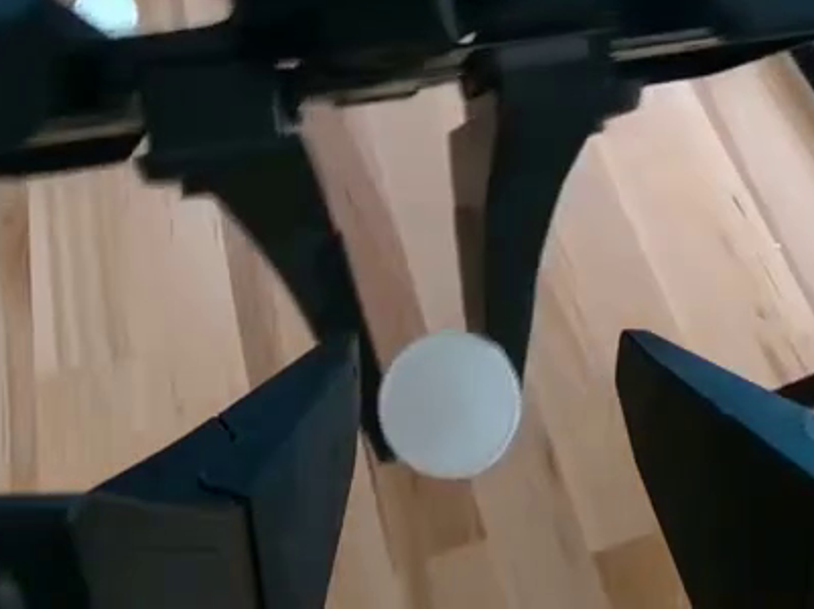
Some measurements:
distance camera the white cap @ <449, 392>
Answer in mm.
114
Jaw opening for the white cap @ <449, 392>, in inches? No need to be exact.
1
